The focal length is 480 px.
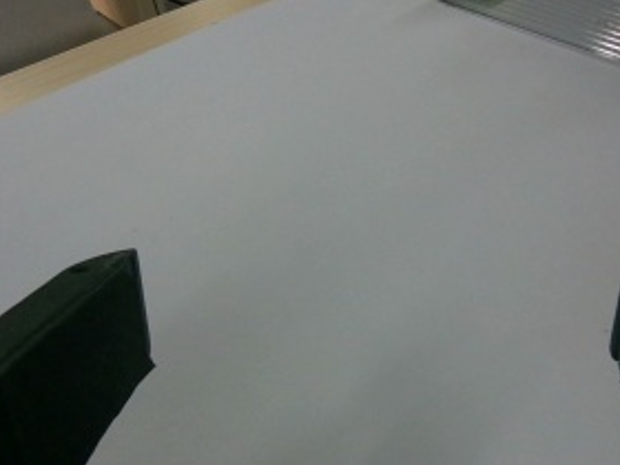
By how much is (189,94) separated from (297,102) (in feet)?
0.25

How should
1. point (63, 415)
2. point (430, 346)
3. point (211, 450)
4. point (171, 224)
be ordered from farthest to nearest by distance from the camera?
point (171, 224), point (430, 346), point (211, 450), point (63, 415)

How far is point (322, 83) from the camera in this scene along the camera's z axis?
33.2 centimetres

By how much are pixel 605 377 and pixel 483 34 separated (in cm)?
28.2

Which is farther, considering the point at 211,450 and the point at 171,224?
the point at 171,224

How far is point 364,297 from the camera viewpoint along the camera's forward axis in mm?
216

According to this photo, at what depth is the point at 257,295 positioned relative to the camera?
0.723 feet

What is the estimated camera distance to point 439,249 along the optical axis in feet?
0.76

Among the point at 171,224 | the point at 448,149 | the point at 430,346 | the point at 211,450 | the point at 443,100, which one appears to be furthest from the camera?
the point at 443,100

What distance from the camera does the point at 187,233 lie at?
0.25 metres

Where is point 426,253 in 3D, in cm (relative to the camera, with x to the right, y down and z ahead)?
(5.7, 1.0, 23.0)

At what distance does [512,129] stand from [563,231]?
84mm

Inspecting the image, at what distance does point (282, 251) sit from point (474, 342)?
9.8cm

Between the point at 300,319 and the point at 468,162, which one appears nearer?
the point at 300,319

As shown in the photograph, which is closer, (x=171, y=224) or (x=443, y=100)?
(x=171, y=224)

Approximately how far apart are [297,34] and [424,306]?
10.26 inches

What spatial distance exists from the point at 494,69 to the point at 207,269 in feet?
0.80

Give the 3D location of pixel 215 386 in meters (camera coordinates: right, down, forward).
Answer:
(-0.037, 0.061, 0.193)

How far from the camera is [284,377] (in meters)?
0.19

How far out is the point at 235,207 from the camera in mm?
259

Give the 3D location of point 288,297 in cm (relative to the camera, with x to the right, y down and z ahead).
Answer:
(-0.9, 2.9, 21.9)

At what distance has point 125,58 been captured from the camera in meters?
0.40

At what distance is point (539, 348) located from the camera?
19.3 centimetres
